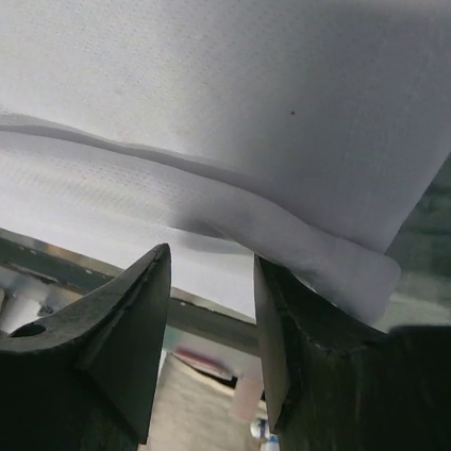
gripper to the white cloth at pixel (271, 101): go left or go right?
Right, judging by the image.
